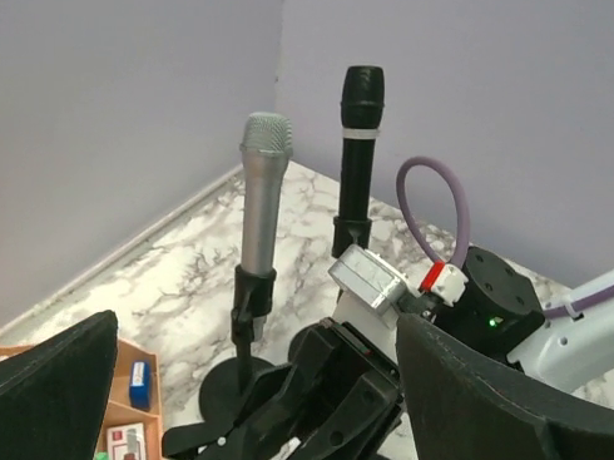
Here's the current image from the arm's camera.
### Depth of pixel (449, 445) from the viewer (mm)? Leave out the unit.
102

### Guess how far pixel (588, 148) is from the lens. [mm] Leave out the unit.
724

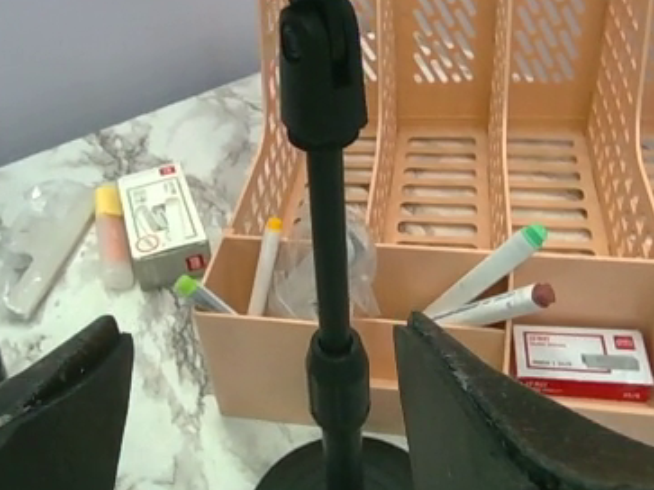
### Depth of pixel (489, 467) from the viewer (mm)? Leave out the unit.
79

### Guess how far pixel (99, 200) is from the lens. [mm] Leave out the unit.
569

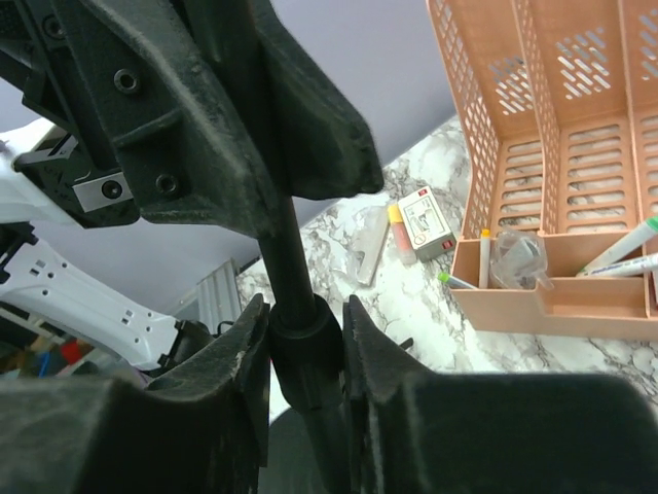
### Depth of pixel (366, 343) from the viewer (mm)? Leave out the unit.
94

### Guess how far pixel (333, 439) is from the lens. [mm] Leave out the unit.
141

